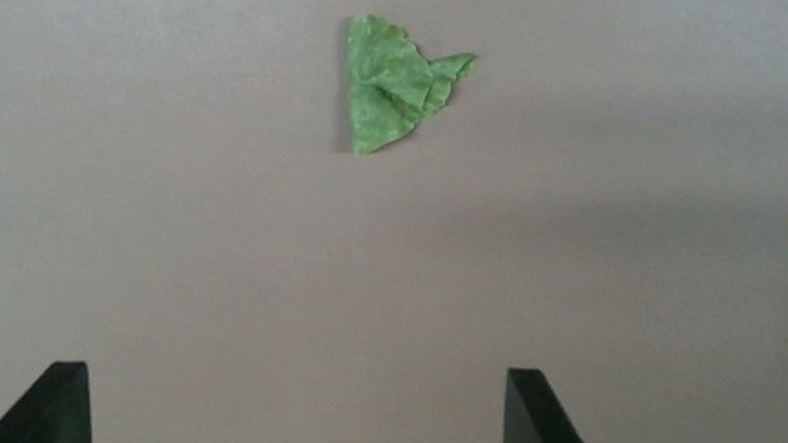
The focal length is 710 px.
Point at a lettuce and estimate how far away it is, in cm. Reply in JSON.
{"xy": [394, 81], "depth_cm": 58.4}
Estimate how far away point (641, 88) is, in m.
0.583
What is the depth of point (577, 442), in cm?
11.9
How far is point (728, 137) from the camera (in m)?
0.583
